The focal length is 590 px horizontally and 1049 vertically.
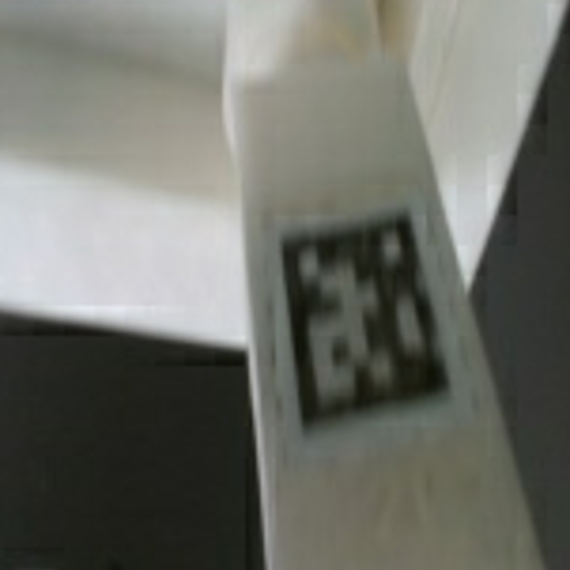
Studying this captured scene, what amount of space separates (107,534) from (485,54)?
0.188 m

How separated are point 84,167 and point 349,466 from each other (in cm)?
8.2

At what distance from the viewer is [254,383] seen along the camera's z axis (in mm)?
83

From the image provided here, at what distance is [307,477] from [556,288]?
0.141 m

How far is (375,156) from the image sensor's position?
0.313ft

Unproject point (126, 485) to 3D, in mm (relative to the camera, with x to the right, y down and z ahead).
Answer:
(-59, 42, 231)

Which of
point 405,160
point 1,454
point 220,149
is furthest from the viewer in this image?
point 1,454

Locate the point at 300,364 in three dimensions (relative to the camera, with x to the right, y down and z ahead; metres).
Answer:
(0.002, 0.006, 0.081)

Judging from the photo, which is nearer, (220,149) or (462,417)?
(462,417)

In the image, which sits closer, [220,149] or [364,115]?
[364,115]

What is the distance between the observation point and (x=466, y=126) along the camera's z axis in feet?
0.407

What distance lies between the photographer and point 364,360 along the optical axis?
0.081 meters

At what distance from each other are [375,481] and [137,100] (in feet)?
0.305

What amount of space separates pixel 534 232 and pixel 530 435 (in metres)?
0.063

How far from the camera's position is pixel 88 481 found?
0.755 ft

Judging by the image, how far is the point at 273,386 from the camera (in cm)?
8.0

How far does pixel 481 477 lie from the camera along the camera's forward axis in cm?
7.3

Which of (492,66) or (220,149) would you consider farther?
(220,149)

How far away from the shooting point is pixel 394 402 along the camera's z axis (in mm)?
78

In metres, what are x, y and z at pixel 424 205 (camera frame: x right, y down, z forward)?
(0.022, -0.007, 0.091)

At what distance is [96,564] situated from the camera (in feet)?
0.836

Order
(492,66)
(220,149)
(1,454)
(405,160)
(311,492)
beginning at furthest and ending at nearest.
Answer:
(1,454) → (220,149) → (492,66) → (405,160) → (311,492)
